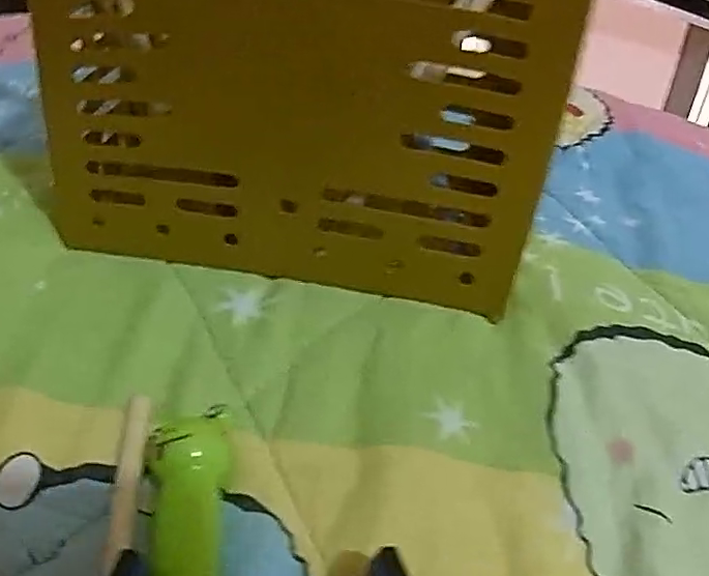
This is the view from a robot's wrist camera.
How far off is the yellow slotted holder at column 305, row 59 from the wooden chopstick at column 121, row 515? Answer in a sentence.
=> Measured point to point, the wooden chopstick at column 121, row 515 and the yellow slotted holder at column 305, row 59 are 12.1 centimetres apart.
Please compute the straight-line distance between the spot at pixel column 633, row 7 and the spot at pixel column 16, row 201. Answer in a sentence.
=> Between the spot at pixel column 633, row 7 and the spot at pixel column 16, row 201, the distance is 124.8 centimetres.
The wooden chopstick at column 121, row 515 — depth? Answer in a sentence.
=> The camera is separated from the wooden chopstick at column 121, row 515 by 12.6 centimetres.
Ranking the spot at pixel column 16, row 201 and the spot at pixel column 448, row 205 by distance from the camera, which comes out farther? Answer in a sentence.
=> As for the spot at pixel column 16, row 201 and the spot at pixel column 448, row 205, the farther away is the spot at pixel column 16, row 201.
